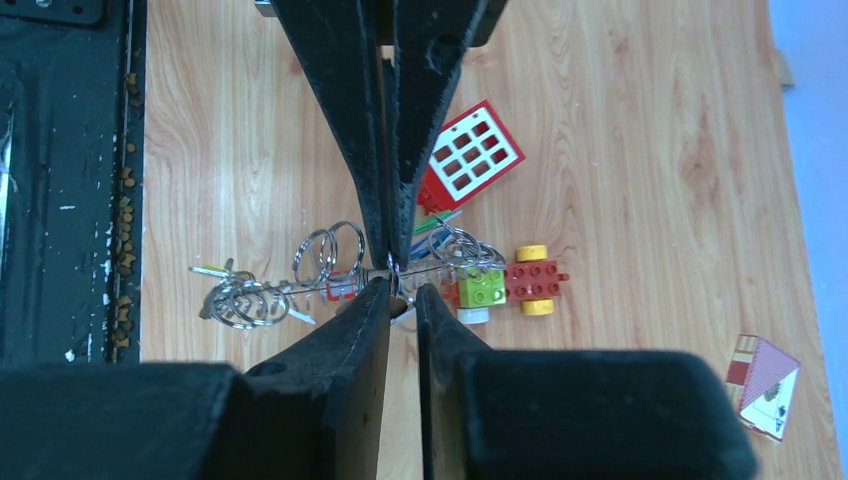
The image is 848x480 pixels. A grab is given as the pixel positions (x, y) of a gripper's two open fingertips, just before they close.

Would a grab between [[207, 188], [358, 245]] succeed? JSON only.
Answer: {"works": false, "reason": "misses"}

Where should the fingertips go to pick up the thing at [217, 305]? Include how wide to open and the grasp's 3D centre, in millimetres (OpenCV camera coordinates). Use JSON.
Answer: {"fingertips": [[249, 354], [251, 247]], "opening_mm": 49, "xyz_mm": [-78, 29, 197]}

